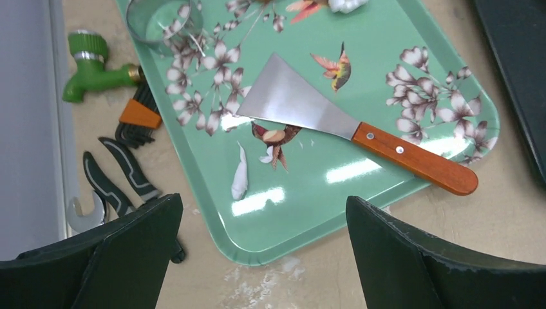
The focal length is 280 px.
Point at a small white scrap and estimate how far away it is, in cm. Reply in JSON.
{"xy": [239, 186], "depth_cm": 29.8}
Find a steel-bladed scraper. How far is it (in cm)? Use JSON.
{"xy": [285, 101], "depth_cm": 30.8}
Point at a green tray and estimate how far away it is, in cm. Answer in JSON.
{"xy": [436, 111], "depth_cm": 28.5}
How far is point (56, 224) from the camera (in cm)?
35.5
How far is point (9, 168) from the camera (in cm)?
32.1
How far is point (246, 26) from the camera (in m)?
0.330
